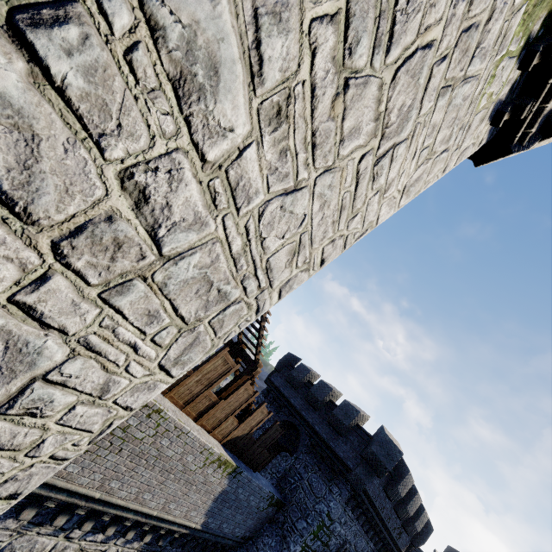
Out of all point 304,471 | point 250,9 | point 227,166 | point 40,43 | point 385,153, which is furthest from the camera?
point 304,471

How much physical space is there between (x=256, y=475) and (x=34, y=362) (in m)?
13.8

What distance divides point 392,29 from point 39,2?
2.87 m

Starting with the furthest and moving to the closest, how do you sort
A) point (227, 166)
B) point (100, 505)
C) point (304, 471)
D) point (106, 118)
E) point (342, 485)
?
point (304, 471)
point (342, 485)
point (100, 505)
point (227, 166)
point (106, 118)

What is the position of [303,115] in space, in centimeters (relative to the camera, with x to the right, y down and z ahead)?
(26, -152, 260)

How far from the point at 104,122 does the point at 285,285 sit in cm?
312

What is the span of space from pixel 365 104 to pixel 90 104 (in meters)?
2.69

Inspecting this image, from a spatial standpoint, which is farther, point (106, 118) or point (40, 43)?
point (106, 118)

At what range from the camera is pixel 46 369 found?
8.05 ft

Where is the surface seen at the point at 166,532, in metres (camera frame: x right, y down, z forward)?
(-4.11, 9.67, 10.40)

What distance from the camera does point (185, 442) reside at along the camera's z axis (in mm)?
8266

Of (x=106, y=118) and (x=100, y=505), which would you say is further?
(x=100, y=505)

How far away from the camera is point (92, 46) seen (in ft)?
4.78

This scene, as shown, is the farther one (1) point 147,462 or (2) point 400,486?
(2) point 400,486

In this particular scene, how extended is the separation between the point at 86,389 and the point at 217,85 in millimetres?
3156

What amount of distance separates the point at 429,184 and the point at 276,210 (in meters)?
4.27

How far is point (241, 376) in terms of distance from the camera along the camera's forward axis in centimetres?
1070

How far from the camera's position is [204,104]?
6.52 feet

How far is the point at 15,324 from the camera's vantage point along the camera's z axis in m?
2.06

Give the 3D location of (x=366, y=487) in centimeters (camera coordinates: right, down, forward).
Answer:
(487, 1133, 1477)

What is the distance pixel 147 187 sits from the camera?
81.7 inches

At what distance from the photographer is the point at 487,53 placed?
161 inches

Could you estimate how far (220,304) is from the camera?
11.6ft
